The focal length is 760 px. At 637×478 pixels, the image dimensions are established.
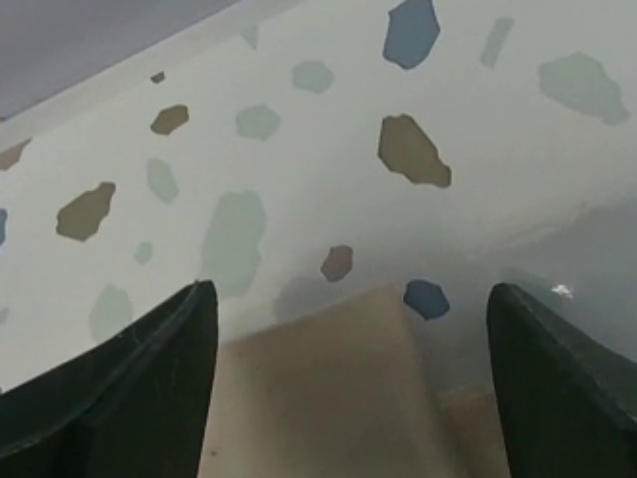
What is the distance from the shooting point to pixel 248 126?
0.569ft

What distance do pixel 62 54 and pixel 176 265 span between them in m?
0.060

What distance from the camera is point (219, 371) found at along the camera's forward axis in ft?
0.568

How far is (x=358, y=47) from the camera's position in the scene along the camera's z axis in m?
0.165

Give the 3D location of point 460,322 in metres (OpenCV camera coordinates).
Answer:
(0.029, 0.017, 0.155)

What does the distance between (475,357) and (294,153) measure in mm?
59

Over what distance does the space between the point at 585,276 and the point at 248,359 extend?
0.075m

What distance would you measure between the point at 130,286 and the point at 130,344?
7.2 cm

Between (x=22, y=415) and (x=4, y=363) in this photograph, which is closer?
(x=22, y=415)

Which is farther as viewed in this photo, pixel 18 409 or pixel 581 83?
pixel 581 83

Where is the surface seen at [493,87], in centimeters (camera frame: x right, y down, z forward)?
(3.6, -3.1, 15.4)

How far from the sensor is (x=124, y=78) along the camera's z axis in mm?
186

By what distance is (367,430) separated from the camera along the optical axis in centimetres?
15.8

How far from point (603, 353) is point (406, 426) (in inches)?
2.30

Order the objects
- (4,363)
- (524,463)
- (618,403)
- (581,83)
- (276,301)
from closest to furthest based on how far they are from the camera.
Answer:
(618,403), (524,463), (581,83), (276,301), (4,363)

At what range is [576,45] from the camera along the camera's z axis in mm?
149

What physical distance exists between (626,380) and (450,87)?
0.081 m

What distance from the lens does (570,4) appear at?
149mm

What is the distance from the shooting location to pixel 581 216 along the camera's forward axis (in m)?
0.147

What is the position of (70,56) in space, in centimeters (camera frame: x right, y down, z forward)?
(-6.1, -4.5, 18.9)

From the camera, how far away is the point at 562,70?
0.490ft

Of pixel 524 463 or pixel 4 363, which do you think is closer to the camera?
pixel 524 463

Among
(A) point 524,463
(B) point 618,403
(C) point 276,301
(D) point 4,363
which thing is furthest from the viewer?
(D) point 4,363
